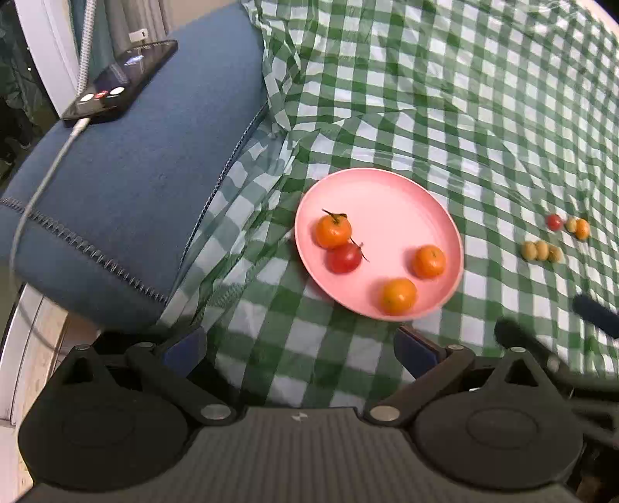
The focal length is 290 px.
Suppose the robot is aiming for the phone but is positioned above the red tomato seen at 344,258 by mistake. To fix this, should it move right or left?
Left
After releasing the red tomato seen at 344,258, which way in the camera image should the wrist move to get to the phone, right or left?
Left
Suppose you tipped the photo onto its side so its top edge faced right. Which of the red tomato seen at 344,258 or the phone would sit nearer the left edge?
The red tomato
